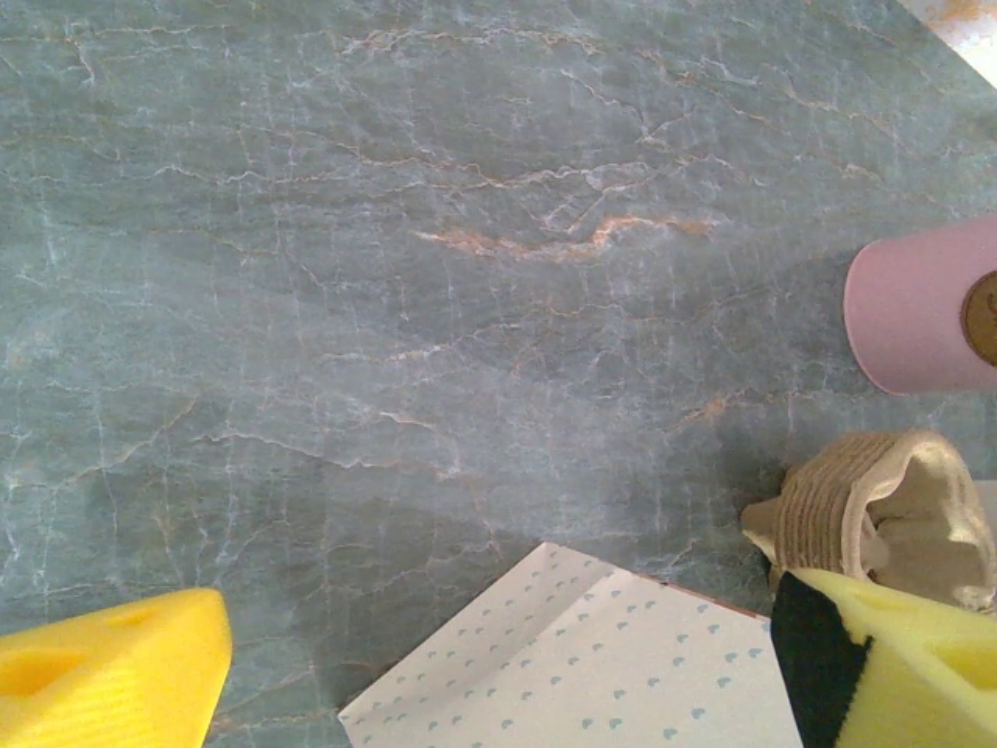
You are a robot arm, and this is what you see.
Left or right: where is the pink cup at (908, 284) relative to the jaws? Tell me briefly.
The pink cup at (908, 284) lies to the gripper's right.
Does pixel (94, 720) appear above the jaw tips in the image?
No.
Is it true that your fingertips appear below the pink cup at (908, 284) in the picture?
Yes.
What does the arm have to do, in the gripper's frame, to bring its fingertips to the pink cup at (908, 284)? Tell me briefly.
You'd move 241 mm right, 35 mm down and 280 mm forward.
